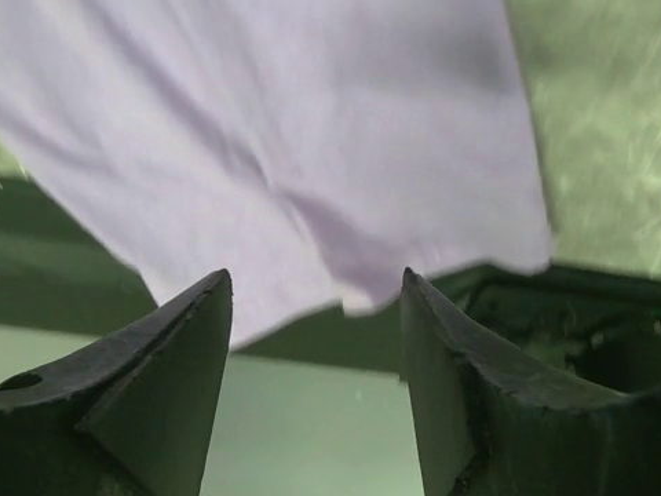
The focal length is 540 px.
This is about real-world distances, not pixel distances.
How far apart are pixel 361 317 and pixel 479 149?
12.8cm

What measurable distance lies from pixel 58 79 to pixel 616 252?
0.277m

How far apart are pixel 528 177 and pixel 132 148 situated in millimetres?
180

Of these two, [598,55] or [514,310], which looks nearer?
[598,55]

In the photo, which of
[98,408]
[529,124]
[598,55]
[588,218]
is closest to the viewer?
[98,408]

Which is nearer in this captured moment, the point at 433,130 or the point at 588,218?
the point at 433,130

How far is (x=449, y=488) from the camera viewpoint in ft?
0.288

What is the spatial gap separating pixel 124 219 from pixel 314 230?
94 mm

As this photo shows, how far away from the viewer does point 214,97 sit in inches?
8.75

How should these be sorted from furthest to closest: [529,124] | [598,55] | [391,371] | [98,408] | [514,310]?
1. [391,371]
2. [514,310]
3. [529,124]
4. [598,55]
5. [98,408]

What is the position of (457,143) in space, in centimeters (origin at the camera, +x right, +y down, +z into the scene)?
(5.6, -4.5, 23.4)

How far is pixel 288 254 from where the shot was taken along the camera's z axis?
0.280 m

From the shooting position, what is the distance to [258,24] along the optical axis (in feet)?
0.654

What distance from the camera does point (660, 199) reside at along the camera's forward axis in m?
0.253

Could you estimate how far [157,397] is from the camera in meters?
0.090

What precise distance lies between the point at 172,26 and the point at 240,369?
230 mm

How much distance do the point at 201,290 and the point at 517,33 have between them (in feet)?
0.501

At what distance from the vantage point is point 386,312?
1.033ft

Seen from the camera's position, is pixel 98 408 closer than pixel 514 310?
Yes

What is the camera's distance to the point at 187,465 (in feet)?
0.355

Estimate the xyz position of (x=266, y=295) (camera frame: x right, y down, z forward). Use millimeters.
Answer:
(-35, 26, 300)

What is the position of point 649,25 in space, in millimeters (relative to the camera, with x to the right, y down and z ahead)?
(119, -83, 195)

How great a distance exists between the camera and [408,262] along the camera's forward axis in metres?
0.282
